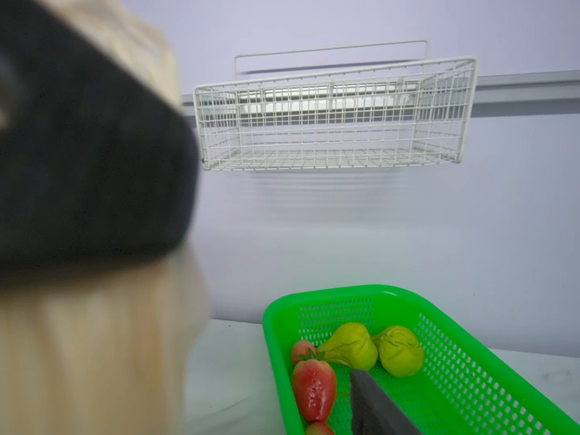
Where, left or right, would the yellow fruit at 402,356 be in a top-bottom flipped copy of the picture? right
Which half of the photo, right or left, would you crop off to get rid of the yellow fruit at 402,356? right
